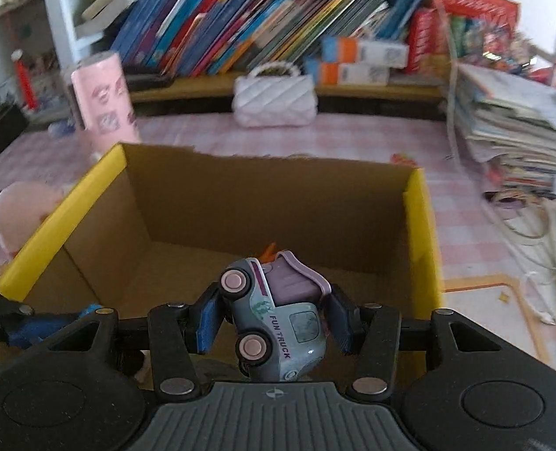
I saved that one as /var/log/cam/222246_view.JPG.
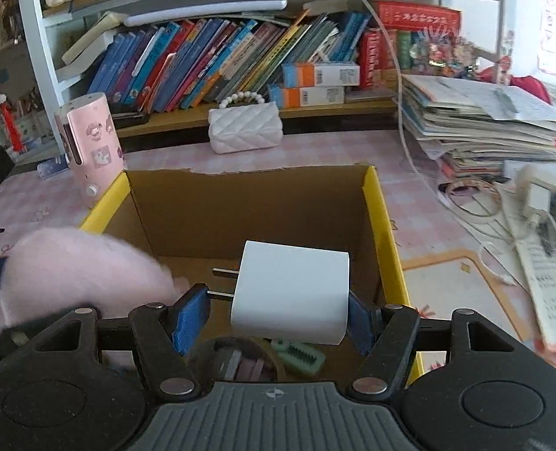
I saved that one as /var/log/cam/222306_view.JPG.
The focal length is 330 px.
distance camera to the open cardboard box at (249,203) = 298 mm
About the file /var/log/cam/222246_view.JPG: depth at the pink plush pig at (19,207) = 277 mm
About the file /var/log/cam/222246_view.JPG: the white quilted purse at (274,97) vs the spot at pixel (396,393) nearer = the spot at pixel (396,393)
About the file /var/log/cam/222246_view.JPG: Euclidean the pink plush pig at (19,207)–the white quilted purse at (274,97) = 372 mm
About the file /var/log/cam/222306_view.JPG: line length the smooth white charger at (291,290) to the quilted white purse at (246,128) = 438 mm
